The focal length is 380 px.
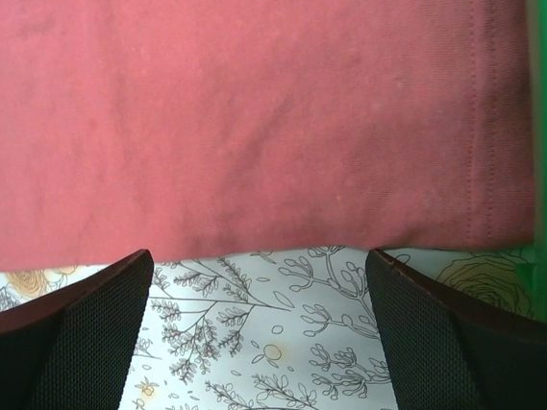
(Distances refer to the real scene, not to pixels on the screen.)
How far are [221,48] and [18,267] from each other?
0.645ft

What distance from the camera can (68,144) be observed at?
0.192 m

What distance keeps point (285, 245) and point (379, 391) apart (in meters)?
0.078

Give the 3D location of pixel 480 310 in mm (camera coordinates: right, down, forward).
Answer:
(48, 24, 88)

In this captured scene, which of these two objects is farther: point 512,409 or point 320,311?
point 320,311

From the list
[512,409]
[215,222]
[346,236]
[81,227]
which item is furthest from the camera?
[81,227]

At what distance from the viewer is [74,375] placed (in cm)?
8.6

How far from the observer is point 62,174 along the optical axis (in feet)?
0.656

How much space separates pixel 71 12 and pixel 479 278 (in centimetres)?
20.6

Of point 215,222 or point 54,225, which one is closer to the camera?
point 215,222

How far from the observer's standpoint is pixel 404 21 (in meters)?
0.126

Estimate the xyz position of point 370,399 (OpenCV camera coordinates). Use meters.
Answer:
(0.044, 0.089, 0.171)

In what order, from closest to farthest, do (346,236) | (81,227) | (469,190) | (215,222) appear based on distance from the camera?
1. (469,190)
2. (346,236)
3. (215,222)
4. (81,227)

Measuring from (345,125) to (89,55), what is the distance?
0.123m

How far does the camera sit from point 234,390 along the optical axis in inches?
7.84

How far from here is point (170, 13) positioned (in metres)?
0.154

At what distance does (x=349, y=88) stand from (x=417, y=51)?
0.025 meters

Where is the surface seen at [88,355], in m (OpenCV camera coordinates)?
(-0.047, 0.039, 0.094)

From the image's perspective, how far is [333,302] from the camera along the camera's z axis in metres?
0.164

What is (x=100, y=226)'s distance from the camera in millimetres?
200

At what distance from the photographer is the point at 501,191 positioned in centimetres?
12.8

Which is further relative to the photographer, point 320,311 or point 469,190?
point 320,311

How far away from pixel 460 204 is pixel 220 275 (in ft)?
0.356
